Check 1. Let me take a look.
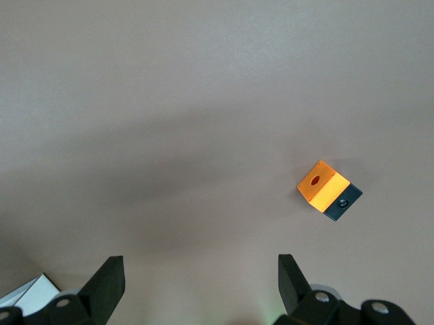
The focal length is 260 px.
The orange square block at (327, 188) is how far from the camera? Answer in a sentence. Along the camera's viewing axis, the orange square block at (327, 188) is 45.0cm out.
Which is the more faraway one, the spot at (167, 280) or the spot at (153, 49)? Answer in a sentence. Of the spot at (167, 280) and the spot at (153, 49), the one sitting further away is the spot at (167, 280).
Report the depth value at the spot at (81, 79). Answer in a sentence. The spot at (81, 79) has a depth from the camera of 45.9cm.
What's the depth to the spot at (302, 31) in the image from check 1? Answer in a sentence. The camera sees the spot at (302, 31) in the image from check 1 at a depth of 43.7cm.
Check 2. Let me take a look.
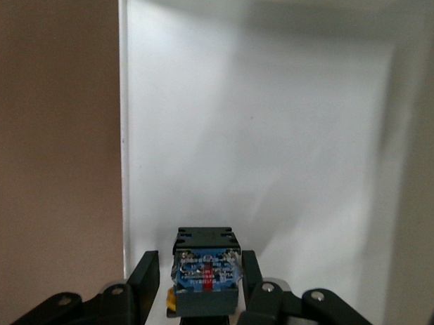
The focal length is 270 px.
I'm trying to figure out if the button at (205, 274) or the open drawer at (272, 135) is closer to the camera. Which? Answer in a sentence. Of the button at (205, 274) and the open drawer at (272, 135), the camera is closer to the button.
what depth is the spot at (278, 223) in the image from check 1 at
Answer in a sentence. Relative to the camera, the spot at (278, 223) in the image from check 1 sits at a depth of 55.2cm.
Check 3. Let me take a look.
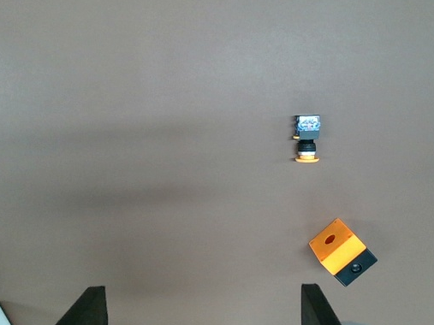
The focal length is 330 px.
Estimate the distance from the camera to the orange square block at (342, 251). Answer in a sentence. The range from the camera to the orange square block at (342, 251) is 52.7cm.
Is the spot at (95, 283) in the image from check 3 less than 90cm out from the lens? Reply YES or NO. YES
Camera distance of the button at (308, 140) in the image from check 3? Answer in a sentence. The button at (308, 140) in the image from check 3 appears at a camera distance of 54.4cm.
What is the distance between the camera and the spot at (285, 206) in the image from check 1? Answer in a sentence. The range from the camera to the spot at (285, 206) in the image from check 1 is 53.9cm.
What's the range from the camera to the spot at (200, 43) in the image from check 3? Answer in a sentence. The photo places the spot at (200, 43) in the image from check 3 at a depth of 52.8cm.
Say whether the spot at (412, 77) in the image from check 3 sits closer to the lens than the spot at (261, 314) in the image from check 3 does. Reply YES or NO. YES
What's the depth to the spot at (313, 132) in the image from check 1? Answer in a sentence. Judging by eye, the spot at (313, 132) in the image from check 1 is 49.1cm from the camera.
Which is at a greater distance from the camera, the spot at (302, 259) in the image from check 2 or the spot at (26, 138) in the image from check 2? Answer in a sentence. Given the spot at (302, 259) in the image from check 2 and the spot at (26, 138) in the image from check 2, the farther one from the lens is the spot at (26, 138) in the image from check 2.
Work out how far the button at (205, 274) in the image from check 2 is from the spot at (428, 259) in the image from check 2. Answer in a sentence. Measured in 3D, the distance from the button at (205, 274) in the image from check 2 to the spot at (428, 259) in the image from check 2 is 15.6cm.
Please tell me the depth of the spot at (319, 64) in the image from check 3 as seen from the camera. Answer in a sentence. The spot at (319, 64) in the image from check 3 lies at roughly 53.5cm from the camera.
